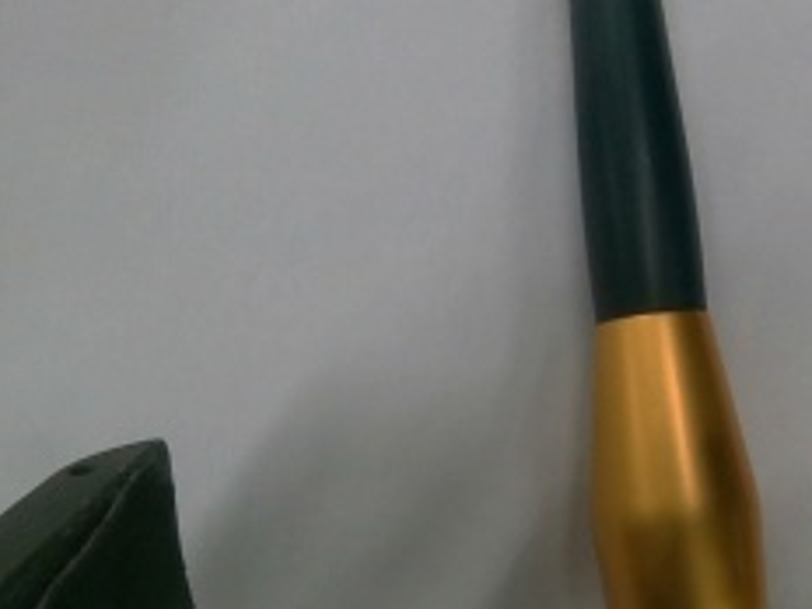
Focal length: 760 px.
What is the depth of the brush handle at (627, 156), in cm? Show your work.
True span ≈ 1.5 cm
Opposite edges: (580, 162), (684, 150)
Span in the image = √((684 - 580)² + (162 - 150)²) = 105 px
Depth = focal length · true span / span in the image = 760 · 1.5 / 105 = 10.9 cm
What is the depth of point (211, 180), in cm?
12.4
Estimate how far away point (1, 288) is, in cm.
12.4
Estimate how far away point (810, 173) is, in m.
0.128
